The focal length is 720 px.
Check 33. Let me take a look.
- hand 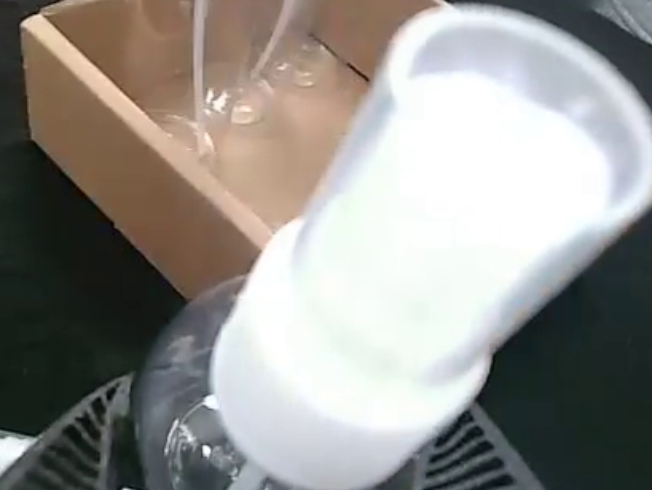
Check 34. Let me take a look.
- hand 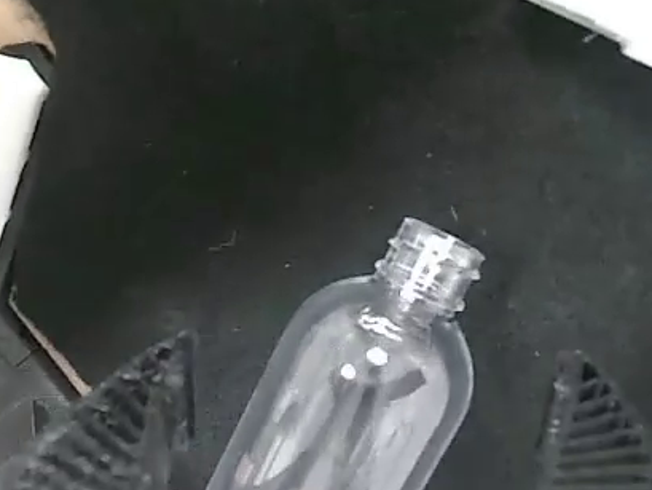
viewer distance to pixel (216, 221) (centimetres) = 17.0
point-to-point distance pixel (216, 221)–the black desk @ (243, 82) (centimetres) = 3.3
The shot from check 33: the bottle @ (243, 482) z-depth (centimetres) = 9.9
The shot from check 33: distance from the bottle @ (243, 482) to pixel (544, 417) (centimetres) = 17.0
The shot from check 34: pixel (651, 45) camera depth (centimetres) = 14.7
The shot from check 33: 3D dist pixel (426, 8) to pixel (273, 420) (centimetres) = 23.4
